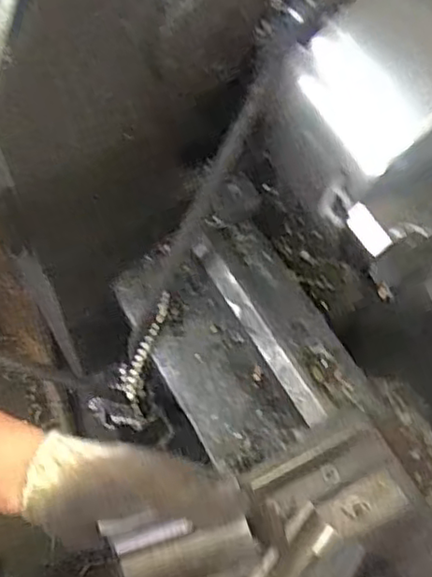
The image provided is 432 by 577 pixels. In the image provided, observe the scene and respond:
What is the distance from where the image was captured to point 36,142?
22.70 inches

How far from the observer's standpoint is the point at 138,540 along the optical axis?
0.40 metres

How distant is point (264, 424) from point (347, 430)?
107 mm

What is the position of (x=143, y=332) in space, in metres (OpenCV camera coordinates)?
(-0.081, 0.050, 0.714)

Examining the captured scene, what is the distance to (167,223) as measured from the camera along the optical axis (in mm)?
701

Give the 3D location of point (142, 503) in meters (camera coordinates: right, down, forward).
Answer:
(-0.043, 0.125, 0.359)

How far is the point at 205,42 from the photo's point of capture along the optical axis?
53.0 cm

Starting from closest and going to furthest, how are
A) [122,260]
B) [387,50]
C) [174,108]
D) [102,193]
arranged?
[387,50]
[174,108]
[102,193]
[122,260]

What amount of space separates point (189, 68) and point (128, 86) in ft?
0.17

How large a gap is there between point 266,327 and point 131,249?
0.628 feet

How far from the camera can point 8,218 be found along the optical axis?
2.105 feet

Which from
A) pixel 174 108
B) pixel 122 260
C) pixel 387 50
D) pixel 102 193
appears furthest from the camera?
pixel 122 260

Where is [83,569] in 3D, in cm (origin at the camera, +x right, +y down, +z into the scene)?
(-27.2, 57.7, 124.2)

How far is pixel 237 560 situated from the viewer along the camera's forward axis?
1.272 ft

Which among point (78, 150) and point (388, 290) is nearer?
point (78, 150)

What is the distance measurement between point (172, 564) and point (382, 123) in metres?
0.40

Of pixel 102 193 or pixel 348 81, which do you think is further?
pixel 102 193

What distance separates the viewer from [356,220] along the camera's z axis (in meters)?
0.48

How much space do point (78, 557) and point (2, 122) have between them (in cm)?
99.3

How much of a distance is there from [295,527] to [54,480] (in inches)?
8.12

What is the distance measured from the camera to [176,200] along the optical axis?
2.233 feet

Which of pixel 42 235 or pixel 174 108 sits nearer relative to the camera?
pixel 174 108

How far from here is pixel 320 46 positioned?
1.682 ft
